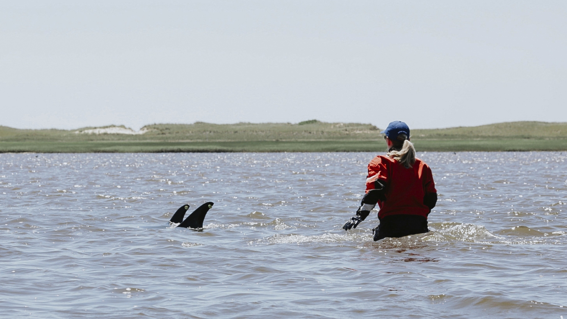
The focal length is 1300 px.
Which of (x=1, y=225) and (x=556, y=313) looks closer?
(x=556, y=313)

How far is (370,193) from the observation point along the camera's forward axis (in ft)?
64.3

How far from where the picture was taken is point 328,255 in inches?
802

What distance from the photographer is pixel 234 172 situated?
74312mm

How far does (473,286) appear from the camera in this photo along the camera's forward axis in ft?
51.2

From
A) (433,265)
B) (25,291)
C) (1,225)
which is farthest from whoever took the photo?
(1,225)

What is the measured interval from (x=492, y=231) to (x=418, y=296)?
11.4 metres

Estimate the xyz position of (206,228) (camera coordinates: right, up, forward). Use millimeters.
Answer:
(-1634, -1477, 27703)

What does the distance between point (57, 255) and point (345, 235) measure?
20.2ft

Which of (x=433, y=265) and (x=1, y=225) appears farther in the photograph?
(x=1, y=225)

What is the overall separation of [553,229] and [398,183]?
683cm

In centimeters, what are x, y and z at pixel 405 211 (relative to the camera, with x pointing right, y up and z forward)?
(194, -83, 2058)

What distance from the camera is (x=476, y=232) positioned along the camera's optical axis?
24.3 metres

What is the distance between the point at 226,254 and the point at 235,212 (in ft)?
42.1

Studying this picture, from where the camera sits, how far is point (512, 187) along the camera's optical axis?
48.8m

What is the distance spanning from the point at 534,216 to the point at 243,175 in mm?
38042

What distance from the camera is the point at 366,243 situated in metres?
22.2

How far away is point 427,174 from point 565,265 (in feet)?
10.8

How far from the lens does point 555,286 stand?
15.6 metres

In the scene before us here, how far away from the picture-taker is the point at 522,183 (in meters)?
52.9

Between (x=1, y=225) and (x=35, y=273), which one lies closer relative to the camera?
(x=35, y=273)

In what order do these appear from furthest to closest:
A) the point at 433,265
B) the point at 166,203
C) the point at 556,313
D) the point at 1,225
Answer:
the point at 166,203 > the point at 1,225 > the point at 433,265 > the point at 556,313

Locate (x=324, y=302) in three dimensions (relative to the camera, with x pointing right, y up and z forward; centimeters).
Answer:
(45, -158, 1427)
